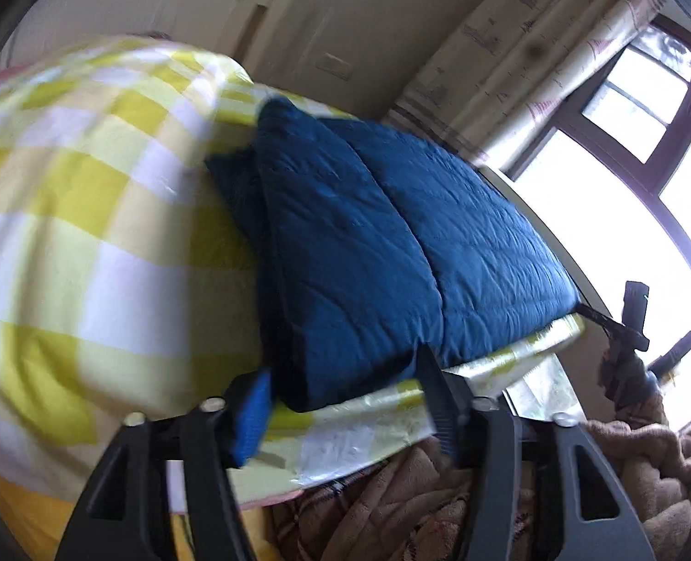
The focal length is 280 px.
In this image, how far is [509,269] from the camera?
205mm

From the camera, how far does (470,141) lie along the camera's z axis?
771 mm

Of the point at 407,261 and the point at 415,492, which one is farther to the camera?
the point at 415,492

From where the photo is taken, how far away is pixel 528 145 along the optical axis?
40.97 inches

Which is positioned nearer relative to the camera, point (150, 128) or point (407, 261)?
point (407, 261)

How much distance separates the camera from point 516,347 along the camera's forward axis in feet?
0.809

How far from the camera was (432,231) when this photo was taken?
7.17 inches

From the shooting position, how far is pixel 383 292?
131mm

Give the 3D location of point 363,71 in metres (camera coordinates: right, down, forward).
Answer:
(0.080, -0.989, 1.076)

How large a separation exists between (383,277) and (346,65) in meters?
1.334

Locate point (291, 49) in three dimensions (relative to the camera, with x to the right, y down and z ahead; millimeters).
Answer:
(-237, -988, 901)

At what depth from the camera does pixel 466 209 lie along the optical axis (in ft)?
0.791

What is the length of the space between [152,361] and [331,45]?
53.34 inches

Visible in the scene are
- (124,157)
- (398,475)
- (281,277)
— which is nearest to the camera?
(281,277)

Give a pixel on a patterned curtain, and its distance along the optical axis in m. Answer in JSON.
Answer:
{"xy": [514, 69], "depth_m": 0.670}

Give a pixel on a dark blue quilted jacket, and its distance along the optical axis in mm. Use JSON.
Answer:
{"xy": [399, 253], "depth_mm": 151}

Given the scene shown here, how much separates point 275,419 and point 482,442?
0.088 metres

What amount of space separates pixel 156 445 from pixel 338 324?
0.271 feet

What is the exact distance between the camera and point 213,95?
0.330m

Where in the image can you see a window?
(651,184)
